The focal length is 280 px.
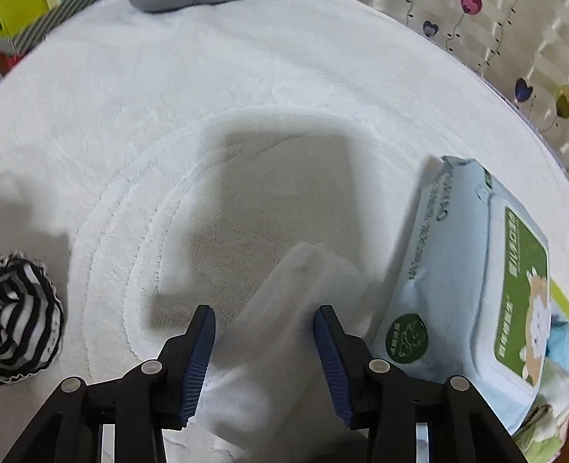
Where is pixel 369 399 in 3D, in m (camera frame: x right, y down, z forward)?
(0.026, 0.048, 0.068)

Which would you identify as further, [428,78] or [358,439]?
[428,78]

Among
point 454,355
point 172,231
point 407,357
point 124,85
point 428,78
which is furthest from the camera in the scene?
point 428,78

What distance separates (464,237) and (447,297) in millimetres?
29

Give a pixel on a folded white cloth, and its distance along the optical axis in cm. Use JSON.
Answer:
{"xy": [287, 302], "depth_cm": 13.5}

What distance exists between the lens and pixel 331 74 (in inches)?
7.94

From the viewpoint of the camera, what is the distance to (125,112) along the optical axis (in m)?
0.160

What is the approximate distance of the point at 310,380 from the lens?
12.7 cm

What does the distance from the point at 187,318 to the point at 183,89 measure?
0.154 m

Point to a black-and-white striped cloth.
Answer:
(2, 325)

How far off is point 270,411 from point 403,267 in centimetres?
10.0

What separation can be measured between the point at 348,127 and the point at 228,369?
0.168 m

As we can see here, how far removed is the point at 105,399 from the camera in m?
0.057

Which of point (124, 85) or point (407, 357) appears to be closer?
point (407, 357)

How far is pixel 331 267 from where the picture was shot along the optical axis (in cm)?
14.6

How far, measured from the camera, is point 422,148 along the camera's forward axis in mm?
192

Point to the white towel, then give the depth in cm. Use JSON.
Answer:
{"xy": [218, 74], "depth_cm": 18.3}

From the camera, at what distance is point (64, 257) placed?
0.123m

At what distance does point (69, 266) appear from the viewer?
0.122m

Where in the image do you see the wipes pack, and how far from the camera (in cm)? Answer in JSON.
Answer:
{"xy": [460, 283], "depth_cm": 9.7}

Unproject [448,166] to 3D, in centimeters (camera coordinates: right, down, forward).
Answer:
(10.2, -4.1, 14.9)
